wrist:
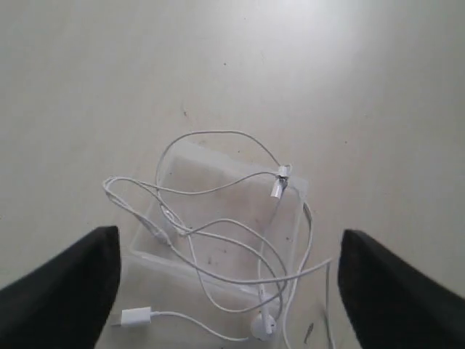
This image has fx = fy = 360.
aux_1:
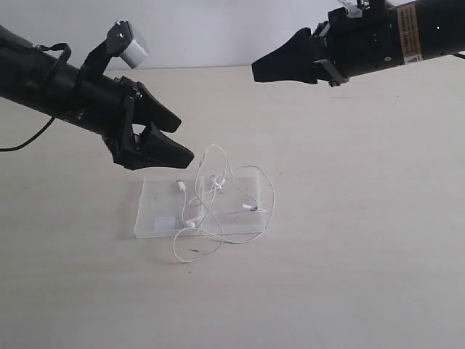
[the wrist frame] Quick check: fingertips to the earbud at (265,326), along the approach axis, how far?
84 mm.
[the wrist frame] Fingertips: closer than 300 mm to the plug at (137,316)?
Yes.
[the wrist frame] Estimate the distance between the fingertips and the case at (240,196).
164 mm.
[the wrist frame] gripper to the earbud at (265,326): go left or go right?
Right.
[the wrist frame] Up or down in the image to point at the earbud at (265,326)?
Down.
